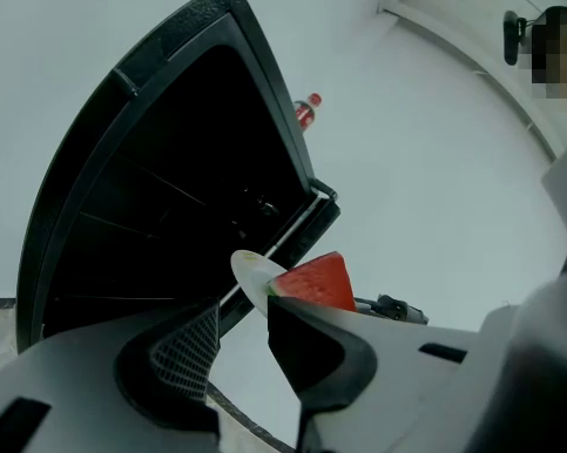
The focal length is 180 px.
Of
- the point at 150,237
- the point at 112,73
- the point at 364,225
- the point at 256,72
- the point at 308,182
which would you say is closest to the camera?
the point at 112,73

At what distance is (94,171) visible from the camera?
0.082 meters

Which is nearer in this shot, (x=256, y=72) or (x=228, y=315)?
(x=256, y=72)

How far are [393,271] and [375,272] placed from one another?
0.091m

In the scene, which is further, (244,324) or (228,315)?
(244,324)

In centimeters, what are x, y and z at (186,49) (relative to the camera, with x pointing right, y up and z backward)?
(-6.2, 12.3, -7.5)

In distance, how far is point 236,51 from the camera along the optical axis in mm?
97

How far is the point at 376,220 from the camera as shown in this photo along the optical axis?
0.674m

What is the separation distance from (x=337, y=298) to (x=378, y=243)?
0.611 metres

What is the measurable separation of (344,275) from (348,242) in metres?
0.534

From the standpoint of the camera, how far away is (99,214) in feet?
0.955

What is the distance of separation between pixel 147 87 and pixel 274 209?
1.045 ft

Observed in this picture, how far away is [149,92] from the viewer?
0.079 metres

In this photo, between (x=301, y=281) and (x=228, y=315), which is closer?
(x=301, y=281)

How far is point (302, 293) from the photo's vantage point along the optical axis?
0.542ft

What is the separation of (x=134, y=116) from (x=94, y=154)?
0.041 meters

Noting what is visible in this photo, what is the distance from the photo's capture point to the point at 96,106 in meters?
0.058

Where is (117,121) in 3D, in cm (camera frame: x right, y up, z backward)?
(-11.1, 7.1, -7.5)

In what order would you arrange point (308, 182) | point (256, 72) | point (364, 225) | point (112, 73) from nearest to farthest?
1. point (112, 73)
2. point (256, 72)
3. point (308, 182)
4. point (364, 225)

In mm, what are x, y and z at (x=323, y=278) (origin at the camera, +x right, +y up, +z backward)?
(39, -51, -172)

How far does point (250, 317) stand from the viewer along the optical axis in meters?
0.732

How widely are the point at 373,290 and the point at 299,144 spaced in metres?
0.706

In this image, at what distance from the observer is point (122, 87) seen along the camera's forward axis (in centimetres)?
6.2
